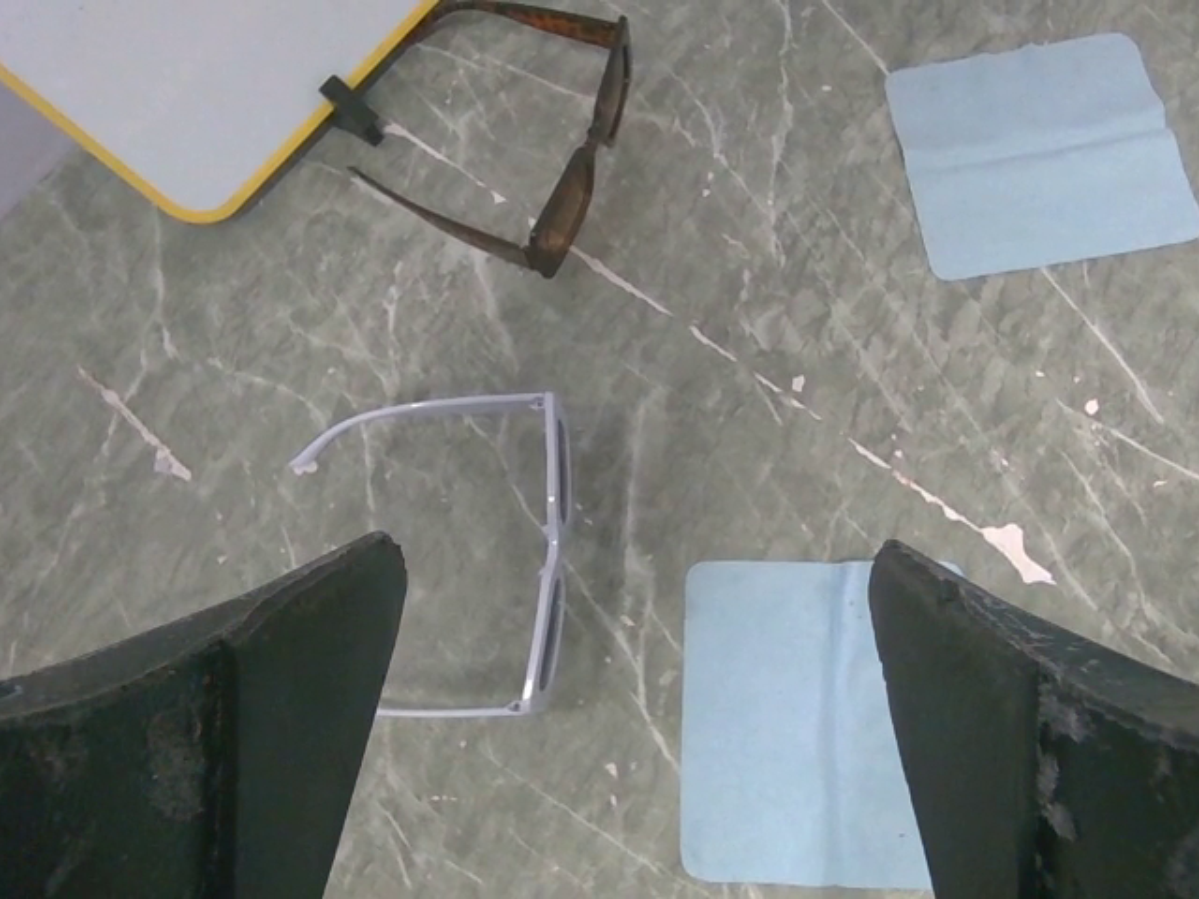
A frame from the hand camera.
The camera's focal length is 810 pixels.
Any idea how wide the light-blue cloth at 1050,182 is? 140 millimeters
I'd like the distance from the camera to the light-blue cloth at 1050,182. 425 millimeters
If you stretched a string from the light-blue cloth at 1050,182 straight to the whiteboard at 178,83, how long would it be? 459 millimeters
